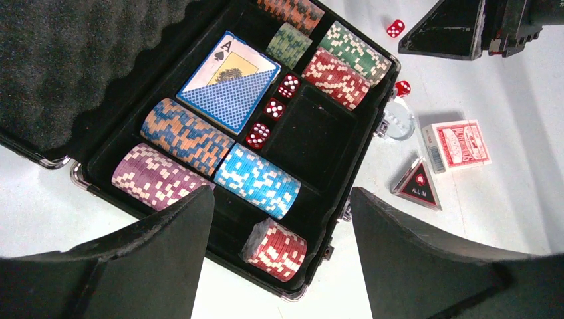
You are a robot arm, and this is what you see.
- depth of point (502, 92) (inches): 18.6
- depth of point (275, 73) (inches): 11.6
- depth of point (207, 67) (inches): 10.6
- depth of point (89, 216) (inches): 9.1
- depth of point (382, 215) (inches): 4.0
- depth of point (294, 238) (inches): 9.4
